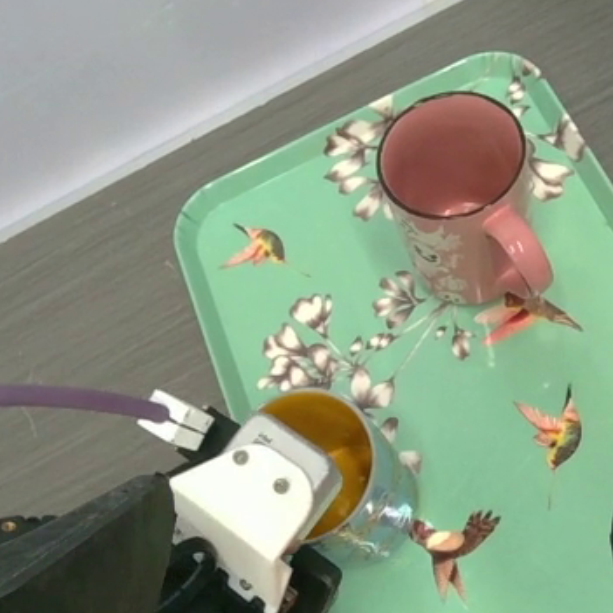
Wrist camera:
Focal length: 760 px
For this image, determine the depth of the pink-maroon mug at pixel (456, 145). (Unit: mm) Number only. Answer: 462
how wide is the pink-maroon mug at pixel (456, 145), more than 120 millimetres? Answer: no
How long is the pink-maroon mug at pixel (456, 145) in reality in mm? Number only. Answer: 132
